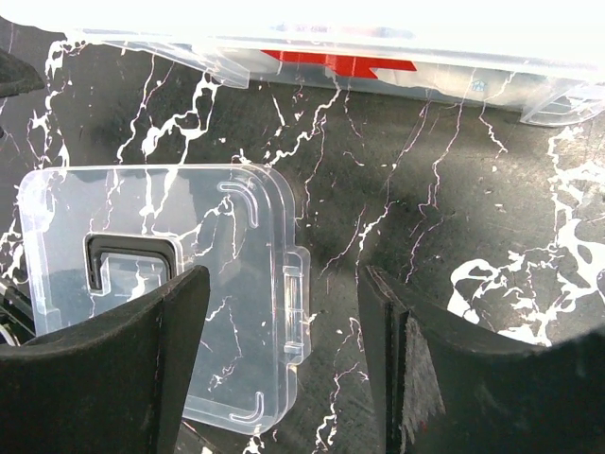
Question: Relative to the gripper, which way, left or right in the camera view, is the black handle located at 97,245's sideways misalignment?
Answer: left

Question: Looking through the wrist camera, on which side of the gripper would you not find the black handle located at 97,245: right or left?
Answer: right

Question: To extend this photo's scene beyond the gripper, continuing away from the lid located at 144,235, should I add canvas on the right or left edge?
Answer: right

